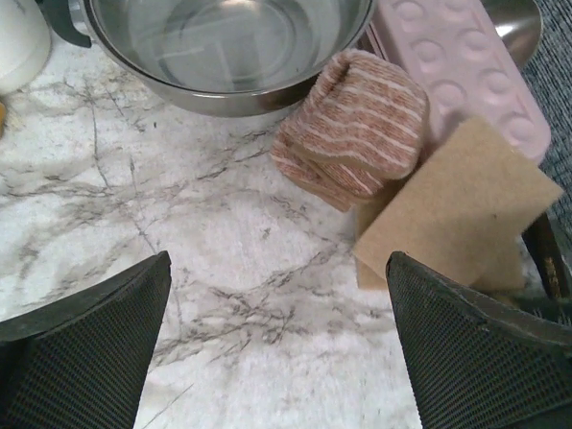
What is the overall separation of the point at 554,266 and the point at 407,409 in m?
0.192

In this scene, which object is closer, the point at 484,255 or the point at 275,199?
the point at 484,255

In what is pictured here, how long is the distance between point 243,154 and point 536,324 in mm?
324

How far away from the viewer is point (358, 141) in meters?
0.304

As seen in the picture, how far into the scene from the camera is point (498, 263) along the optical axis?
0.341m

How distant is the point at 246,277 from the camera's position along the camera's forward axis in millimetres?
341

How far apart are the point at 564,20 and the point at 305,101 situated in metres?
0.287

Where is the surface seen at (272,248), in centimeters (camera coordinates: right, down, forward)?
(-1.3, 3.1, 35.0)

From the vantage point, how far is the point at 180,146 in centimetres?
38.0

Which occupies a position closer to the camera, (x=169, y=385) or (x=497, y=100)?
(x=169, y=385)

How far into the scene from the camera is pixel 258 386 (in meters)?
0.313

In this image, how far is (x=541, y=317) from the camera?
303 millimetres

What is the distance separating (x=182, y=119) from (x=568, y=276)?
405 millimetres

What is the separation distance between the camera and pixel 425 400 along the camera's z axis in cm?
11.0

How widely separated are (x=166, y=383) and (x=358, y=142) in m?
0.255

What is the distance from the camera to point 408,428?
30.6 centimetres

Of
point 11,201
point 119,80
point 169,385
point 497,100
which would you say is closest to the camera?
point 169,385

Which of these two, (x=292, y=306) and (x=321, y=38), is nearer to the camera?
(x=292, y=306)

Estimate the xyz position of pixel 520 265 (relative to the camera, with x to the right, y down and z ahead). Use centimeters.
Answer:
(21.5, 4.7, 34.3)

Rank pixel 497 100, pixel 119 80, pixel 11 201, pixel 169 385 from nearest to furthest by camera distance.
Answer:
pixel 169 385, pixel 497 100, pixel 11 201, pixel 119 80

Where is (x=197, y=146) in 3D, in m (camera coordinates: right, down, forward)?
(-0.089, -0.069, 0.380)

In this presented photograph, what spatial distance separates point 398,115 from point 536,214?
141 millimetres

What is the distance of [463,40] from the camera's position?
35.2 cm
